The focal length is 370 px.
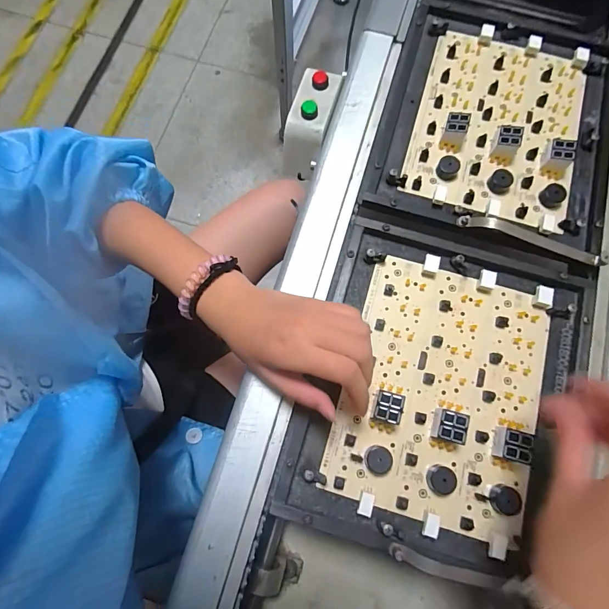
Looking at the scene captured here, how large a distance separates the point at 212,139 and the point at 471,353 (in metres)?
1.190

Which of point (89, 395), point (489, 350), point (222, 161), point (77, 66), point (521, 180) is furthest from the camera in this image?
point (77, 66)

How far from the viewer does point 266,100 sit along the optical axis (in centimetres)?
124.4

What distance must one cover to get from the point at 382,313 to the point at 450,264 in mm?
82

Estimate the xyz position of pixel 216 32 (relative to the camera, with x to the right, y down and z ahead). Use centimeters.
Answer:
(-32.0, -99.5, 136.4)

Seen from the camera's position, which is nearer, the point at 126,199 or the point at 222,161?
the point at 126,199

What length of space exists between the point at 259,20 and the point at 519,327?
5.032 feet

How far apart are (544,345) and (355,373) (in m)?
0.201

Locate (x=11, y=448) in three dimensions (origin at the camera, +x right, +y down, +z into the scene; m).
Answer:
(-0.159, 0.078, 0.205)

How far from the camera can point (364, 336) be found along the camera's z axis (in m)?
0.272

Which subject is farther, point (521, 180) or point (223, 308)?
point (521, 180)

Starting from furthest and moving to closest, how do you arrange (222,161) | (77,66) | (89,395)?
(77,66)
(222,161)
(89,395)

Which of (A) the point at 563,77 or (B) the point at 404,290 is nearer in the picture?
(B) the point at 404,290

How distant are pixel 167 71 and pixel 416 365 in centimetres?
143.8

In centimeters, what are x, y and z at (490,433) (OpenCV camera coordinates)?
(16.0, 11.1, 31.5)

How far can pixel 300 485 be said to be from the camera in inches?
12.07

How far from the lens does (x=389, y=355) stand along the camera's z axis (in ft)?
1.093

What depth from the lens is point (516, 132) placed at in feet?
1.199

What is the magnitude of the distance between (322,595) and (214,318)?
308 mm

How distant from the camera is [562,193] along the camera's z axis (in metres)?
0.361

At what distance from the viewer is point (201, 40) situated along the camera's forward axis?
1362 millimetres

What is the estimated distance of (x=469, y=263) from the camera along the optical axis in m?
0.352

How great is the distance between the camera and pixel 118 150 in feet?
1.152
